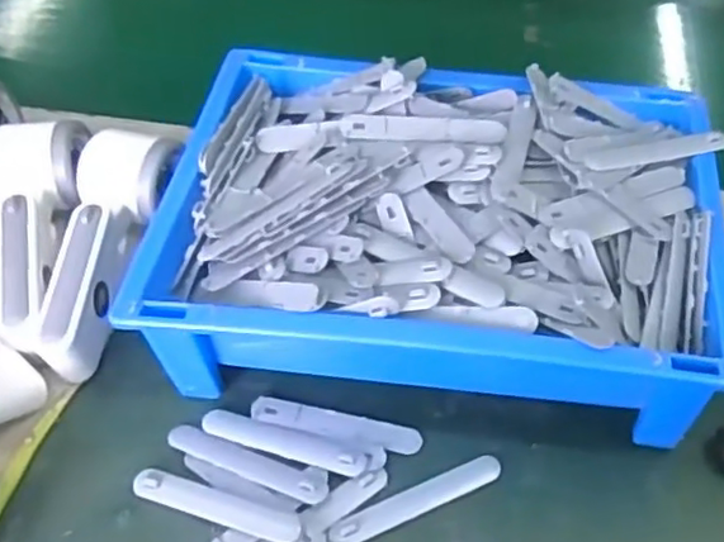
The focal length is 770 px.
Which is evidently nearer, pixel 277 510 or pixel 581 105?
pixel 277 510

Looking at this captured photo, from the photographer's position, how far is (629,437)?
417 mm

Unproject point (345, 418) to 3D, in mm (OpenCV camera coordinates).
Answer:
(-8, 82, 438)

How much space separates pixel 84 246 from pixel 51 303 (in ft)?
0.13

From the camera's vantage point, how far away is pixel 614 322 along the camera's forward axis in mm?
374

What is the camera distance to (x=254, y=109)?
47.2 cm

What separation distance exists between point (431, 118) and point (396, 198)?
61 millimetres

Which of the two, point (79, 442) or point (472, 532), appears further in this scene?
point (79, 442)

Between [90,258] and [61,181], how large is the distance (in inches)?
2.69

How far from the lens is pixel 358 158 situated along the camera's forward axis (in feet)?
1.41

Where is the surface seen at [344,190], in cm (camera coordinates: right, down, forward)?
(-0.9, -4.3, 41.6)

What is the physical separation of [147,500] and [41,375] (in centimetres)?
9.8

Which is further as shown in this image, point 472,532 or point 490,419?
point 490,419

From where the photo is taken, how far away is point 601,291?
38.2 cm

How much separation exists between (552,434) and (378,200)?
163 mm

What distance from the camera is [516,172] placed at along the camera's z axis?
0.42 metres

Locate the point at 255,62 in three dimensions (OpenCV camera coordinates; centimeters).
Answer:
(-6.8, -13.4, 50.2)

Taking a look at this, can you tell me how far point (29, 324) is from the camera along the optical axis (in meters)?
0.45

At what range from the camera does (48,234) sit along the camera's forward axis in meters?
0.50

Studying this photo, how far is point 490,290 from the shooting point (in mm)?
383

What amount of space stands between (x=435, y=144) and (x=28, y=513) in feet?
0.94
